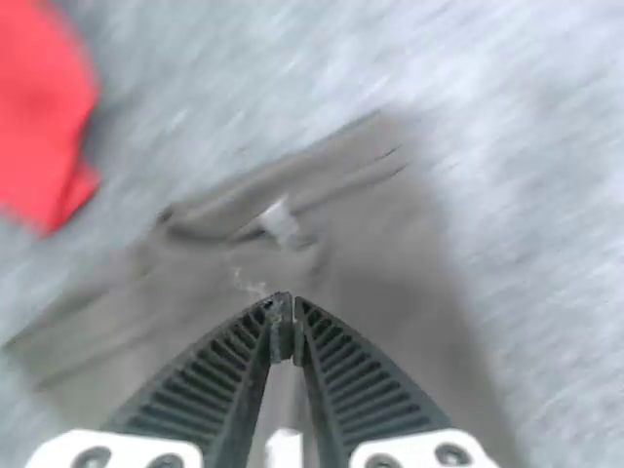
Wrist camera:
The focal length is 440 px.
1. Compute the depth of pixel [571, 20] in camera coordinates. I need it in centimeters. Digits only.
16.5
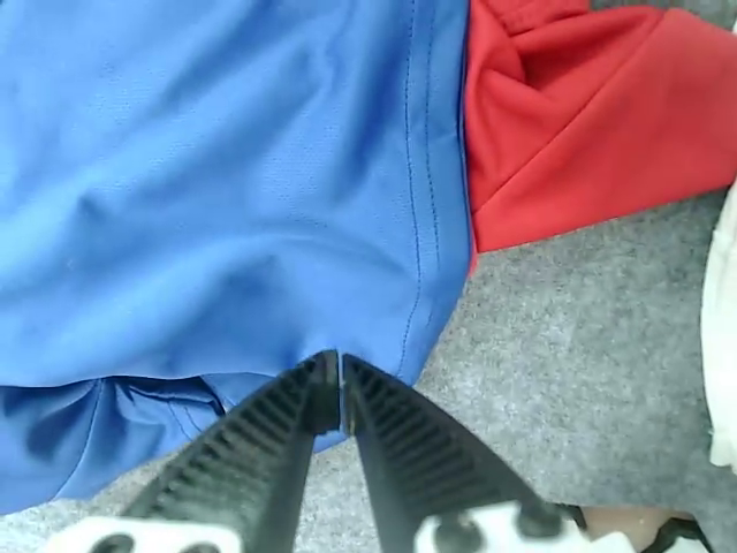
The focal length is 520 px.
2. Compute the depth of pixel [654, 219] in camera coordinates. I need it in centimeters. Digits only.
19.5
